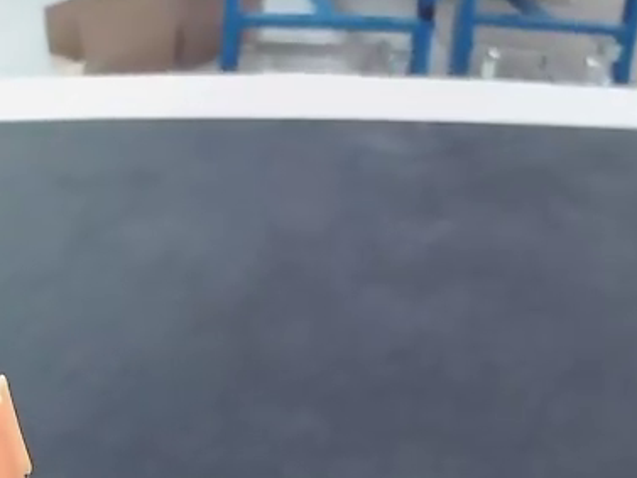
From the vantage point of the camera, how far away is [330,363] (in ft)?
1.990

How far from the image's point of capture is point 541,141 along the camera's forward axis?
3.167 ft

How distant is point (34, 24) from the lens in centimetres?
354.2

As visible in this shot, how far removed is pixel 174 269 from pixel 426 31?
2.640m

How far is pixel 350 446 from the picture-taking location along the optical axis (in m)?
0.538

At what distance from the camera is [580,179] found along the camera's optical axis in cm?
89.1

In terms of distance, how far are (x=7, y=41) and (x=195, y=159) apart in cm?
280.9

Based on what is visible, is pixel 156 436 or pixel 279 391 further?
pixel 279 391

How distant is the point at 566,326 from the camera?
2.177 feet

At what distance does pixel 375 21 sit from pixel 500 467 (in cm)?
279.1

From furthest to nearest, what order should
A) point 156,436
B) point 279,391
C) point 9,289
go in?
1. point 9,289
2. point 279,391
3. point 156,436

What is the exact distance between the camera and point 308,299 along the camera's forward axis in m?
0.670

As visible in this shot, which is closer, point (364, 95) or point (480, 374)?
point (480, 374)

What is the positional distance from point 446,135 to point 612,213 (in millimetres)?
202

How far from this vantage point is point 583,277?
728 millimetres

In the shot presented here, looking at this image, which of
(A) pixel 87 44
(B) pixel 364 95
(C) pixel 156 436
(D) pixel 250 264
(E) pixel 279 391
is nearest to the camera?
(C) pixel 156 436

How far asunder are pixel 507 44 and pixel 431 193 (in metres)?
2.925

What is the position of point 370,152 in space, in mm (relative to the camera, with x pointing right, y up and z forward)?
(50, 83, 902)

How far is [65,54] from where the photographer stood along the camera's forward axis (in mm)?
2764

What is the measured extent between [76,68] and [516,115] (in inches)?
79.00

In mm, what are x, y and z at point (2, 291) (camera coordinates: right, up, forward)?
(-233, -38, 646)

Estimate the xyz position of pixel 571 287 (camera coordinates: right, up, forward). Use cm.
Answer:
(19.8, -3.8, 71.3)

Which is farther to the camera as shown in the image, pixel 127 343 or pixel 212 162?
pixel 212 162
